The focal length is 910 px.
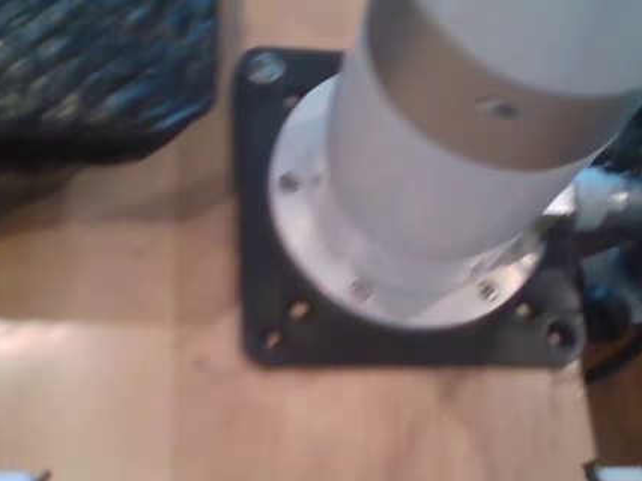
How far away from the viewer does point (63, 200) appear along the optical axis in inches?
14.76

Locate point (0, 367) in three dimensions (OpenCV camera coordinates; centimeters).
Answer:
(-11.9, 4.7, 34.4)

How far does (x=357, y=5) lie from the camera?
44.1cm

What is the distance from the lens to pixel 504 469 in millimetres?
362

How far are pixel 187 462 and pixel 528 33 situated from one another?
21.0cm

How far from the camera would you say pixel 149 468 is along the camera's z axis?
33.8 cm

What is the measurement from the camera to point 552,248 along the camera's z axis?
38.1 cm

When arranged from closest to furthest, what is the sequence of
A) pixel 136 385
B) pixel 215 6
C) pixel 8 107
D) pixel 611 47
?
1. pixel 611 47
2. pixel 8 107
3. pixel 215 6
4. pixel 136 385

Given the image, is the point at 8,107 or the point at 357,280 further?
the point at 357,280

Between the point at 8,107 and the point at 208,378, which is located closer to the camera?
the point at 8,107

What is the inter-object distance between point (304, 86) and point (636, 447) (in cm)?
92.0

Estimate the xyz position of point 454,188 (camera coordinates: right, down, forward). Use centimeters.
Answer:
(3.9, -1.5, 26.7)

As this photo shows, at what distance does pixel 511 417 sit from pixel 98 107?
0.203 metres

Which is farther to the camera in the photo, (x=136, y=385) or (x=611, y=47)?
(x=136, y=385)

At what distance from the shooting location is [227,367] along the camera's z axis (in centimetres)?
35.9

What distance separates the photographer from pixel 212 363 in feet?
1.176

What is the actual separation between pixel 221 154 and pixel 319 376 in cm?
10.6

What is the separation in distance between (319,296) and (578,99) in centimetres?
16.3

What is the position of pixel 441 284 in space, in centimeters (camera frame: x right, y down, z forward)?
(4.4, 1.6, 33.2)

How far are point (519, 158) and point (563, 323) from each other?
0.159 metres

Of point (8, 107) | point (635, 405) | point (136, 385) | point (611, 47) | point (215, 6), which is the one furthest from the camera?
point (635, 405)

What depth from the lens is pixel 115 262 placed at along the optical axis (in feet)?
1.208

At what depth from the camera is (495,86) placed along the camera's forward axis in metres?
0.224
